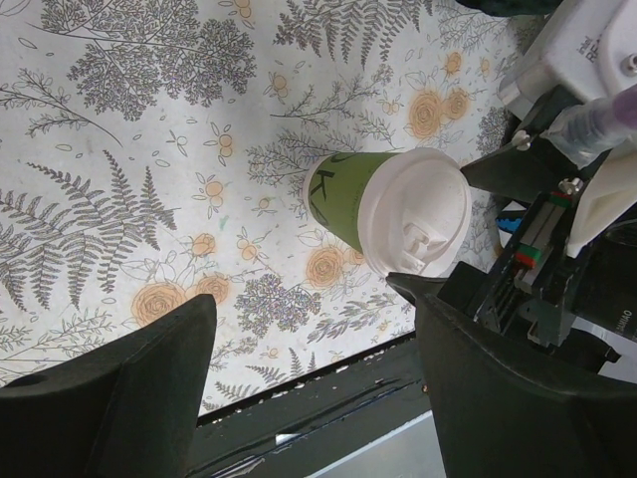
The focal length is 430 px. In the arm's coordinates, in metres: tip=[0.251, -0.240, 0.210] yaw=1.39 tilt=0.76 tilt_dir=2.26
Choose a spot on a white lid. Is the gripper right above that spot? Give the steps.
White lid: pixel (413, 223)
Spot straight below the gripper: (175, 196)
Error right in the picture: about 0.117 m
Error up in the picture: about -0.008 m
Picture right, in the arm's axes = (cos(yaw), sin(yaw)) = (cos(1.39), sin(1.39)) = (0.180, 0.984)
Picture up, in the arm's axes = (-sin(yaw), cos(yaw)) = (-0.984, 0.180)
Move = error right * picture right + error up * picture up = 0.117 * (0.180, 0.984) + (-0.008) * (-0.984, 0.180) = (0.029, 0.114) m
Goal = tip + move = (0.251, -0.240) + (0.029, 0.114) = (0.280, -0.126) m
Distance to move = sqrt(0.029^2 + 0.114^2) = 0.118 m
Lined up (within 0.02 m)? 0.118 >= 0.02, so no
